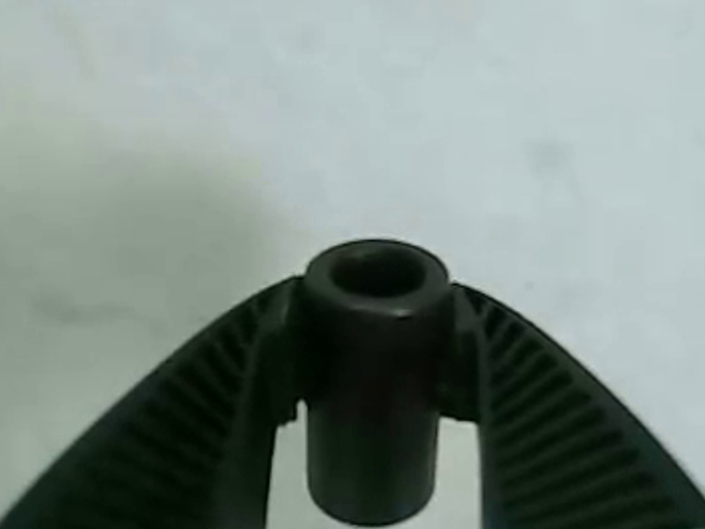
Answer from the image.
- Any idea how wide the sleeve at pixel (372, 402) is? Roughly is fine.
- 21 millimeters
- Report the longest visible dimension of the sleeve at pixel (372, 402). Roughly is fine.
- 40 millimeters
- What's the camera depth reading for the sleeve at pixel (372, 402)? Roughly is fine.
- 116 millimeters
